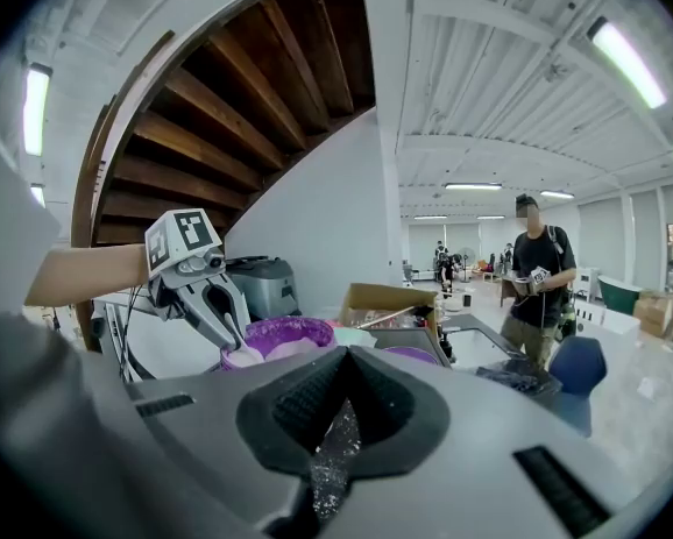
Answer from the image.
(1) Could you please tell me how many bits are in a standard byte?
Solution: Eight bits
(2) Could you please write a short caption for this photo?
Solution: Workspace beneath a wooden staircase
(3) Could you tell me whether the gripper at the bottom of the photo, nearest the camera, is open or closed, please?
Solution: Closed, with its tips together
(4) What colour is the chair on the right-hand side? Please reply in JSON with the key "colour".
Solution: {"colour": "blue"}
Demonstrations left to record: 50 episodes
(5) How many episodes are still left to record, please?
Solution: 50 episodes
(6) Can you measure the spot at column 418, row 352 to the point at column 235, row 355? Measure in m. Answer in a sentence.
Solution: The 3D distance between the spot at column 418, row 352 and the point at column 235, row 355 comes to 0.43 metres.
